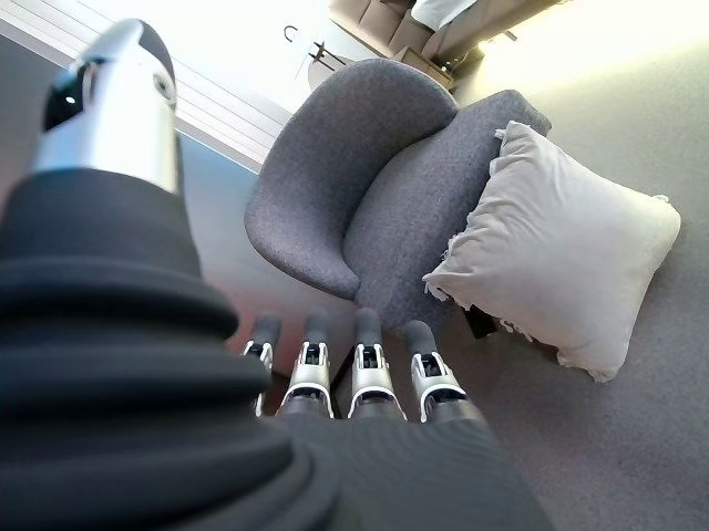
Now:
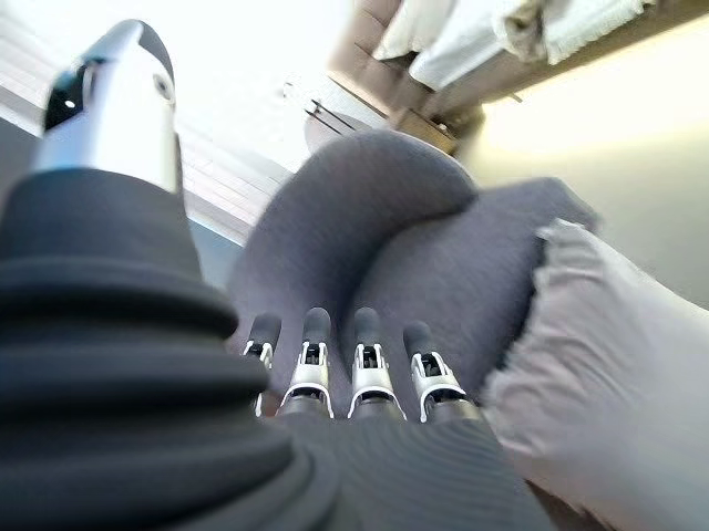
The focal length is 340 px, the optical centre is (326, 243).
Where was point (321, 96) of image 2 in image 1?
[325, 39]
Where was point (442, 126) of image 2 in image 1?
[442, 68]
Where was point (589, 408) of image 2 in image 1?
[513, 244]
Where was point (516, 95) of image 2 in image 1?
[511, 32]
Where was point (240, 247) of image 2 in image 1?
[256, 174]
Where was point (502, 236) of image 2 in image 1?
[468, 139]
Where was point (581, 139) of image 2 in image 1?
[559, 70]
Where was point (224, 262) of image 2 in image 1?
[243, 187]
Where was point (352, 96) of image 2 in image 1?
[354, 39]
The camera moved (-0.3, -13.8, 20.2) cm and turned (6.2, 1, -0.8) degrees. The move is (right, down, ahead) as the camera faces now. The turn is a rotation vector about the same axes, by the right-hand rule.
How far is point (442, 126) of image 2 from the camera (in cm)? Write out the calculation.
Same point in image 1: (442, 68)
Lens distortion: small
Without the rotation = (442, 68) rotated by (-6.2, -1, 0.8) degrees = (432, 115)
Disparity in y = 115 - 126 = -11 px
Pixels from centre = 115 - 243 = -128 px
Depth = (focal length * move down - pixels from centre * move ahead) / disparity = (340 * (-13.8) - (-128) * 20.2) / (-11) = (-4692 - (-2585.6)) / (-11) = -2106.4 / (-11) = 191.5 cm
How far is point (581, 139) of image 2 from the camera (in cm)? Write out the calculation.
Same point in image 1: (559, 70)
Lens distortion: small
Without the rotation = (559, 70) rotated by (-6.2, -1, 0.8) degrees = (542, 119)
Disparity in x = 542 - 581 = -39 px
Pixels from centre = 542 - 326 = 216 px
Depth = (focal length * move right - pixels from centre * move ahead) / disparity = (340 * (-0.3) - 216 * 20.2) / (-39) = (-102 - 4363.2) / (-39) = -4465.2 / (-39) = 114.5 cm
